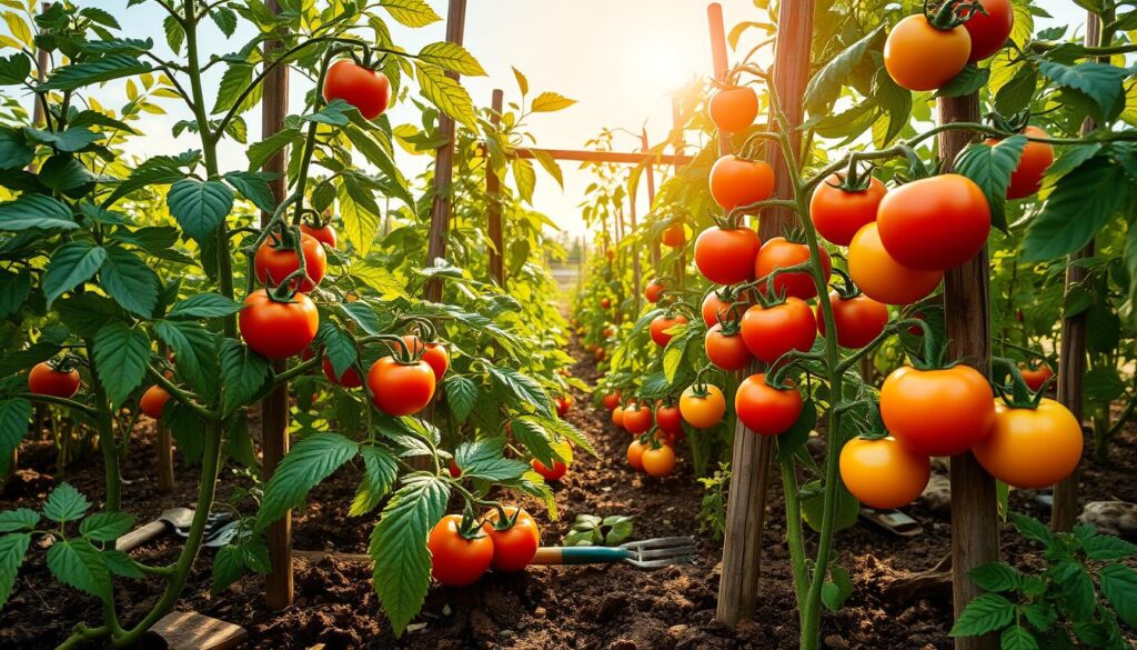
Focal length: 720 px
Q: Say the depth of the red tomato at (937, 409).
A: Roughly 47.4 cm.
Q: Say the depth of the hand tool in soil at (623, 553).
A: Roughly 98.1 cm.
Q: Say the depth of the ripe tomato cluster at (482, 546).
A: Roughly 83.3 cm.
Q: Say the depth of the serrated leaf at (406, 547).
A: Roughly 59.4 cm.
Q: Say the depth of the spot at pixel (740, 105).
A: Roughly 70.1 cm.
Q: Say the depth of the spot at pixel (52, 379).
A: Roughly 77.8 cm.
